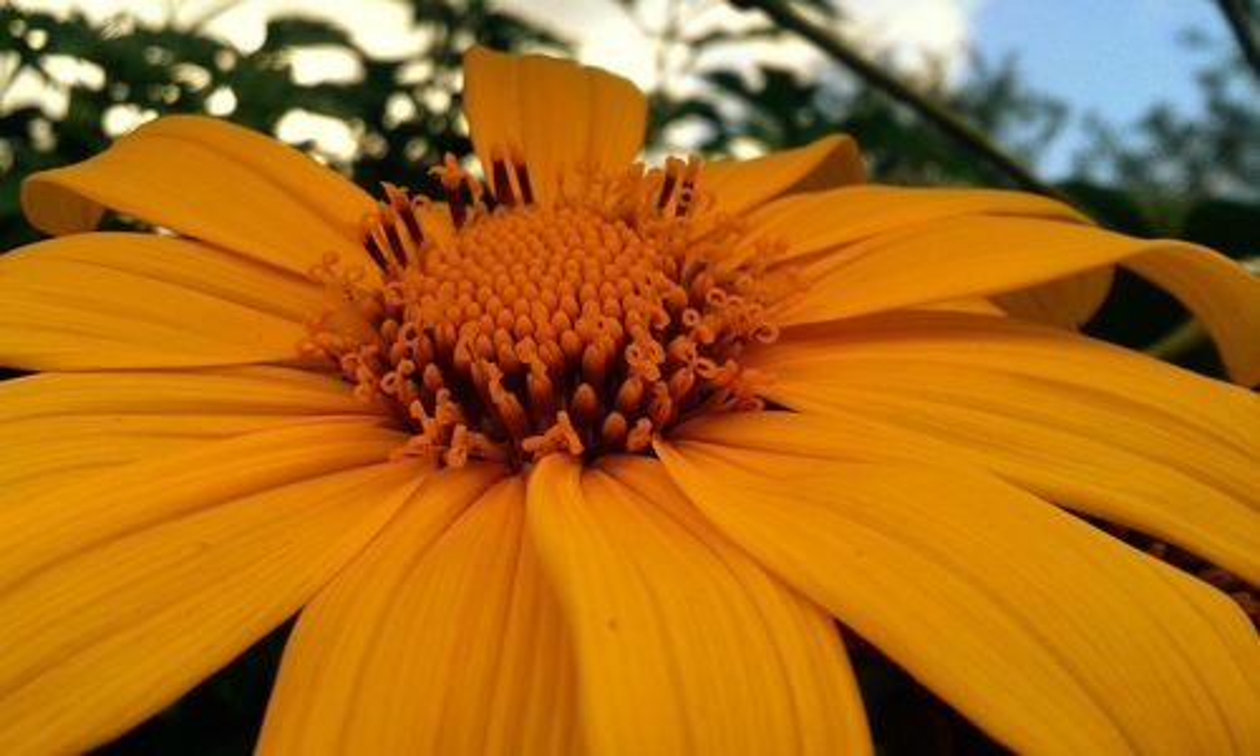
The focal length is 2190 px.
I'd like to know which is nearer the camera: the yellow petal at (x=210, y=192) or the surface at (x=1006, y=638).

the surface at (x=1006, y=638)

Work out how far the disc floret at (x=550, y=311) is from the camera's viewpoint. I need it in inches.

6.2 in

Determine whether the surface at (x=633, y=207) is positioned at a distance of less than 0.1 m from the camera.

nope

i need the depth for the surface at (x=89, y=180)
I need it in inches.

6.4 in

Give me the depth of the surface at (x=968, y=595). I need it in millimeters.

123 mm

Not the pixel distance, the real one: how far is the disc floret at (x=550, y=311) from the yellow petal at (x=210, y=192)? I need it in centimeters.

3.2 cm

